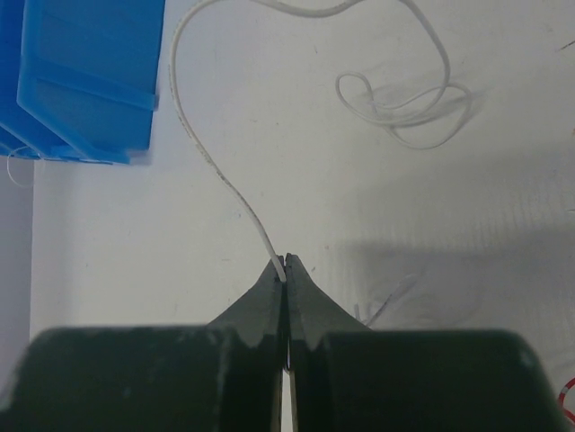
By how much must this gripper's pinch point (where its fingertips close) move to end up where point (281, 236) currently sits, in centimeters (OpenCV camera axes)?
(-0.3, -0.8, 8.2)

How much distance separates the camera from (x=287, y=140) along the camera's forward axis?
0.760 ft

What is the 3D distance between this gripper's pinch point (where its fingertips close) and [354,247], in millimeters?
59

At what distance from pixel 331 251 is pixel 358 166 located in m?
0.051

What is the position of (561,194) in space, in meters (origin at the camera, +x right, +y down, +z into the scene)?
(0.105, -0.010, 0.134)

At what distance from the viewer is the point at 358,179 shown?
0.638 feet

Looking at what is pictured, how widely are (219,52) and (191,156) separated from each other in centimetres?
8.9

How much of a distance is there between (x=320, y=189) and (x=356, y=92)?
5.9 centimetres

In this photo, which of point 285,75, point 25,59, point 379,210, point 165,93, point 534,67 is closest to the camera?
point 534,67

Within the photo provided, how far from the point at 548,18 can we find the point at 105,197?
1.461ft

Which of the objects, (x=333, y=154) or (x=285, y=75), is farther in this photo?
(x=285, y=75)

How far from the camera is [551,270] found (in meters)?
0.135

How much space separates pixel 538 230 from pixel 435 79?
83 millimetres

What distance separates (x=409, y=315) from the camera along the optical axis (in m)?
0.172

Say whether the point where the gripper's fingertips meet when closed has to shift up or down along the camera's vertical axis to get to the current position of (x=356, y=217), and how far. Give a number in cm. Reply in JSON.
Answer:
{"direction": "up", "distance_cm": 2.0}

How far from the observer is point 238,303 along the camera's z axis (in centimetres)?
9.4

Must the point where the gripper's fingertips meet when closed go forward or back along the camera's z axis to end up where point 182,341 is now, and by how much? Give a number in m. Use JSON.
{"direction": "back", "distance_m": 0.116}

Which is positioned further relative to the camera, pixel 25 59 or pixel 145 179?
pixel 145 179

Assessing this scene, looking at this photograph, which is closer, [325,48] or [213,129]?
[325,48]

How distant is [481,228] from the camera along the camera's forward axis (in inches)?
5.98

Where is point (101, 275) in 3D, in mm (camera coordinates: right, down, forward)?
(-229, 67, 428)

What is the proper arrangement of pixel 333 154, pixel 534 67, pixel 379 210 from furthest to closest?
pixel 333 154 > pixel 379 210 > pixel 534 67

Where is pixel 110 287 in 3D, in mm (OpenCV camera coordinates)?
(-210, 78, 410)

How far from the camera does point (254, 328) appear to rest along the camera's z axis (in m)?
0.076

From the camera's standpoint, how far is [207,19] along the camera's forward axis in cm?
30.3

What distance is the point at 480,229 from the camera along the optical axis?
0.500 ft

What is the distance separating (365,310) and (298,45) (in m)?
0.172
